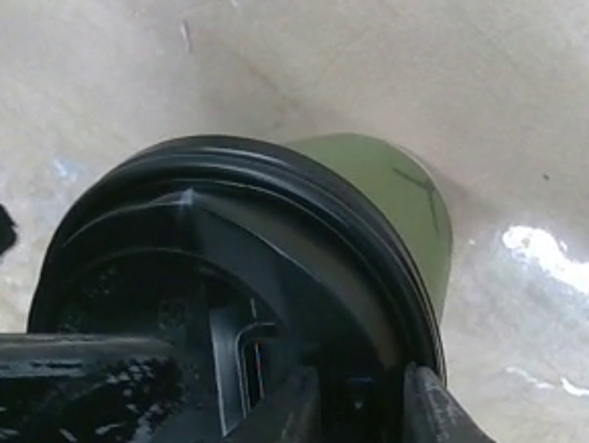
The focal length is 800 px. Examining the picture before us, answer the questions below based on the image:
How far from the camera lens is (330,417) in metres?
0.141

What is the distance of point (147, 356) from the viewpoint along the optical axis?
126 mm

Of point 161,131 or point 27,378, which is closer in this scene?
point 27,378

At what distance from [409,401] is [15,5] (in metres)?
0.217

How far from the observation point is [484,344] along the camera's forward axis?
257 mm

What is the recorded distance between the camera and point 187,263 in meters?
0.142

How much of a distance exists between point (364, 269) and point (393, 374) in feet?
0.062

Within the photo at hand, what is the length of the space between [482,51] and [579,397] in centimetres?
11.4

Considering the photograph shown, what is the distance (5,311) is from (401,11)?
193mm

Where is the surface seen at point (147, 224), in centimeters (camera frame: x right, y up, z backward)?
(-2.5, -0.1, -14.3)

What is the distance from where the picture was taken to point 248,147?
14.7 cm

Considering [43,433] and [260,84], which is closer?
[43,433]

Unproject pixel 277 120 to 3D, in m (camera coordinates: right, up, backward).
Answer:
(-0.005, 0.032, -0.262)

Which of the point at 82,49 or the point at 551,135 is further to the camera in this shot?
the point at 82,49

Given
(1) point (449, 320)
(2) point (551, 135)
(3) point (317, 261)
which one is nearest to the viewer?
(3) point (317, 261)

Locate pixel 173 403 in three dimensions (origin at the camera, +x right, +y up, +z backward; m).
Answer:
(-0.020, -0.030, -0.132)

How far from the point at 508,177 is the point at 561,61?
37 mm

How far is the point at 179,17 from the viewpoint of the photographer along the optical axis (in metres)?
0.264

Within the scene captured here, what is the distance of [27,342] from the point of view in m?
0.114

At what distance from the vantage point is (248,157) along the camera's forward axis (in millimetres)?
146

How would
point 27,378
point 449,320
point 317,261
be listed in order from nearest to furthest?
1. point 27,378
2. point 317,261
3. point 449,320

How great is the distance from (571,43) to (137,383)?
0.163m

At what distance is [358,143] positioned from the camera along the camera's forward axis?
0.237m
